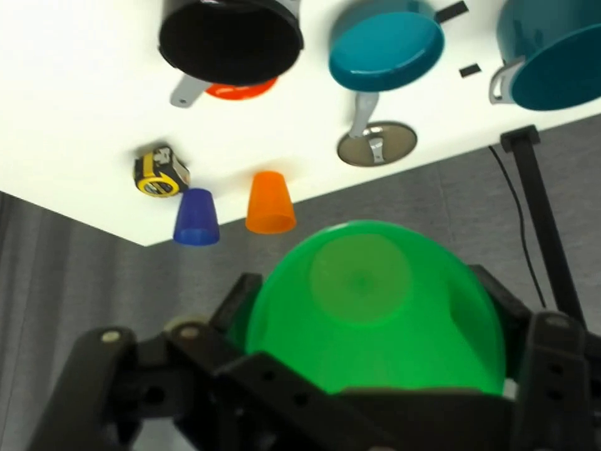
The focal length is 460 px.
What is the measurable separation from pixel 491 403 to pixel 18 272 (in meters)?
1.962

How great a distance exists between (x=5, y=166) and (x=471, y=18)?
0.659 metres

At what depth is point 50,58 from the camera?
0.476 meters

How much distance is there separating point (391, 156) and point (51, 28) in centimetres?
46.1

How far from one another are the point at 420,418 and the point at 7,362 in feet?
6.318

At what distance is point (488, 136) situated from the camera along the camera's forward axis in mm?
680

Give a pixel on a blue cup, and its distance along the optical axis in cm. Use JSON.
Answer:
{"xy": [196, 215], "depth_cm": 72.3}

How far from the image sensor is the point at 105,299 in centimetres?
153.0

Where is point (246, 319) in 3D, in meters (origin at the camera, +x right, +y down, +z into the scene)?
(-0.017, 0.030, 0.144)

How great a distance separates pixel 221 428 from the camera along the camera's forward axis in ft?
0.317

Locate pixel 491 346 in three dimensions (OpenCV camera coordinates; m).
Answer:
(0.058, 0.037, 0.144)

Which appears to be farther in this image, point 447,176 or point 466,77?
point 447,176

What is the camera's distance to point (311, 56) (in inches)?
19.56

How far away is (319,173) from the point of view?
74.1cm

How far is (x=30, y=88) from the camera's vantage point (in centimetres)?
51.8

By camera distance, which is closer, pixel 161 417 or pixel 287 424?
pixel 287 424

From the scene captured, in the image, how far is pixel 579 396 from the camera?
0.295 feet

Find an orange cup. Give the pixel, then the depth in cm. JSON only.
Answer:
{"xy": [270, 203], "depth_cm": 69.3}

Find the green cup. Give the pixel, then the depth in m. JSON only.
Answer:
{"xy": [364, 351], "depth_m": 0.164}

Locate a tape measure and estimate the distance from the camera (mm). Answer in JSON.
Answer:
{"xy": [161, 172], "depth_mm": 613}

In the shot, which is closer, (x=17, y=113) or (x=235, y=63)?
(x=235, y=63)
